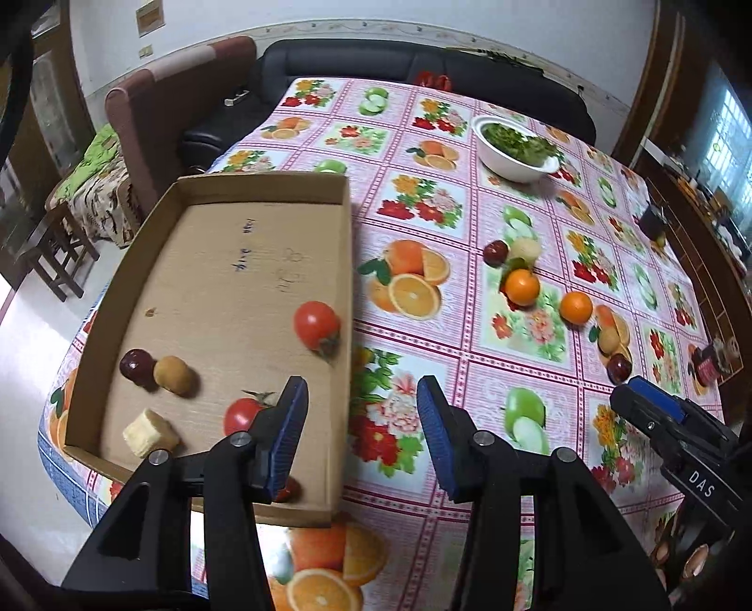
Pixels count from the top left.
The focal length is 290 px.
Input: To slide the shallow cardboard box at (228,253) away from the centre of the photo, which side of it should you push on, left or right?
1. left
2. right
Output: 2
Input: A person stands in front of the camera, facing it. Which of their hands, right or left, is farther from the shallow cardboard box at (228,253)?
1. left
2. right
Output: 1
